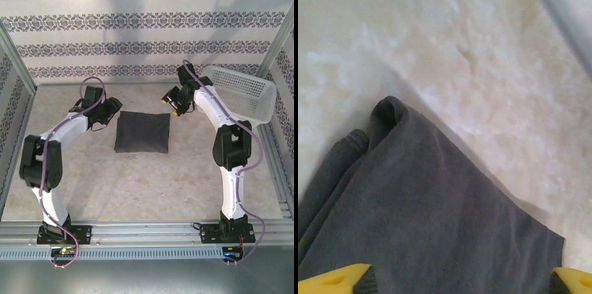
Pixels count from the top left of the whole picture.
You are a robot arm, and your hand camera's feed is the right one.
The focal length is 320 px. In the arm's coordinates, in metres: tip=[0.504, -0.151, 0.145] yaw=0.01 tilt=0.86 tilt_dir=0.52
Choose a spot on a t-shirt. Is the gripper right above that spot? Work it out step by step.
T-shirt: pixel (441, 244)
Spot straight below the gripper: (305, 213)
Offset right in the picture ≈ 0.085 m
Offset up in the picture ≈ -0.032 m
Picture right, in the arm's axes = (cos(yaw), sin(yaw)) = (cos(0.01), sin(0.01)) = (1.000, 0.010)
Picture up, in the arm's axes = (-sin(yaw), cos(yaw)) = (-0.010, 1.000)
Move = offset right × picture right + offset up × picture up = 0.085 × (1.000, 0.010) + (-0.032) × (-0.010, 1.000) = (0.085, -0.031) m
Goal = tip + move = (0.504, -0.151) + (0.085, -0.031) = (0.589, -0.182) m
Distance to move = √(0.085² + (-0.031)²) = 0.090 m
Lined up (within 0.02 m)? 0.090 ≥ 0.02, so no
